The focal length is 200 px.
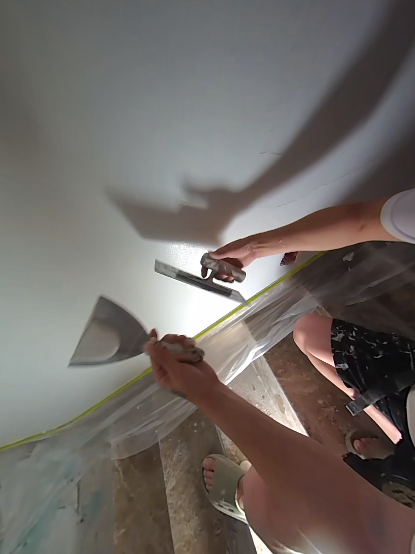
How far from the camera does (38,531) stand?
2.863 feet

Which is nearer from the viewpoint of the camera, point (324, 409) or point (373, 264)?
point (324, 409)

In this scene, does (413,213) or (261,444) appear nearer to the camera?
(261,444)

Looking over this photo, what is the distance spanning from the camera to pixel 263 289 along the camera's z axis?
2.676ft

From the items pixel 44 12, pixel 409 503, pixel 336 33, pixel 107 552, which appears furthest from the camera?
pixel 107 552

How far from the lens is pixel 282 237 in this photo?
0.464 metres

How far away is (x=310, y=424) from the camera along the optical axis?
0.617m

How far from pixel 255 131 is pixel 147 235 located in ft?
1.066

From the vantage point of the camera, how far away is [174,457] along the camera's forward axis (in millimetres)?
806

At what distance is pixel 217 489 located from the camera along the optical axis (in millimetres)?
607

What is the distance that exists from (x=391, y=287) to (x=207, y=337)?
0.714m

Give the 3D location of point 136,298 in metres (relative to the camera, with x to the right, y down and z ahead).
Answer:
(-0.342, 0.101, 0.940)

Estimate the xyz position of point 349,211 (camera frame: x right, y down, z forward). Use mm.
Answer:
(298, -138, 411)

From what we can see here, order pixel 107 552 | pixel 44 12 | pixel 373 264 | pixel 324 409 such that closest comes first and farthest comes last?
pixel 44 12 < pixel 324 409 < pixel 373 264 < pixel 107 552

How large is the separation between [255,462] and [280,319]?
0.598 m

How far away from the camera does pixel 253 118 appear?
0.375 metres

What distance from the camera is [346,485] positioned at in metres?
0.222

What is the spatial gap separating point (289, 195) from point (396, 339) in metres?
0.476

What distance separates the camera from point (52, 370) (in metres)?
0.854

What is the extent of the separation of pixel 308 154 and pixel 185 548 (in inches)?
49.97

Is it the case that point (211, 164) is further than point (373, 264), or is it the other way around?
point (373, 264)

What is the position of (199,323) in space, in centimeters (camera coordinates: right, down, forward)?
(-4.4, 24.5, 103.4)

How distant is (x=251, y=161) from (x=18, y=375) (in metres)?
1.139
